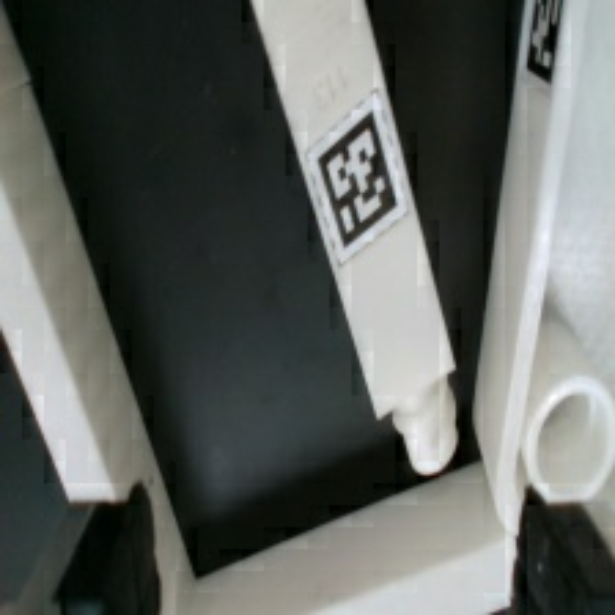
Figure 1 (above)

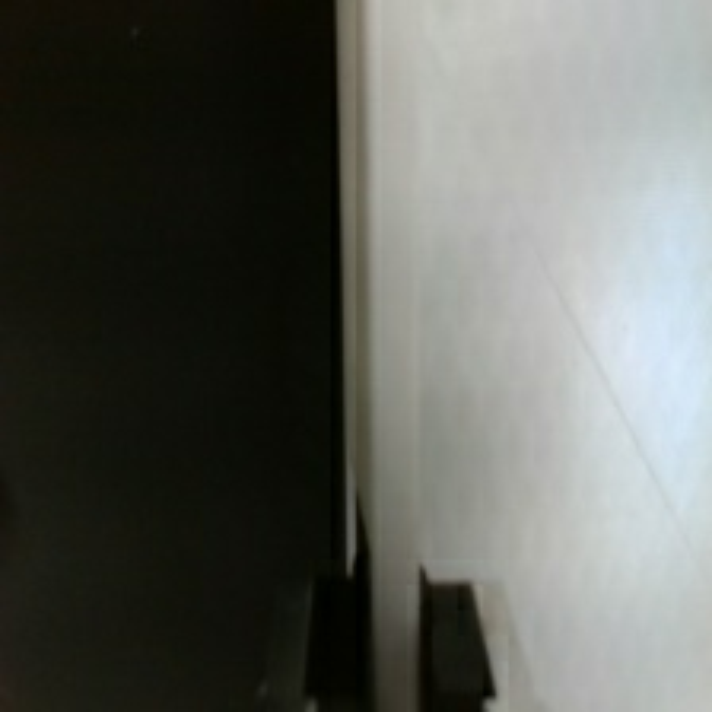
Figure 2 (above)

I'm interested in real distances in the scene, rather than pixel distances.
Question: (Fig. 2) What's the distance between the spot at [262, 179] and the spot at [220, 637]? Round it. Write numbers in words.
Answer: Three inches

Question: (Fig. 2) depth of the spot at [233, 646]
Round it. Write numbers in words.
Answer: Five inches

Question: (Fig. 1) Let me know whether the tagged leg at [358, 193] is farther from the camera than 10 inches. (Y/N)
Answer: N

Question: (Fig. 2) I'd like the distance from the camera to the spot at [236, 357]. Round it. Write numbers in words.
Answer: Five inches

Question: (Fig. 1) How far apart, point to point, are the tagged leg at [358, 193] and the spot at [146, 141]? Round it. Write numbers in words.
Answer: Three inches

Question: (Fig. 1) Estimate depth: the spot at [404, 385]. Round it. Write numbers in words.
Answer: Six inches

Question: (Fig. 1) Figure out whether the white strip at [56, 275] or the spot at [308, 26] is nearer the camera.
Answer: The spot at [308, 26]

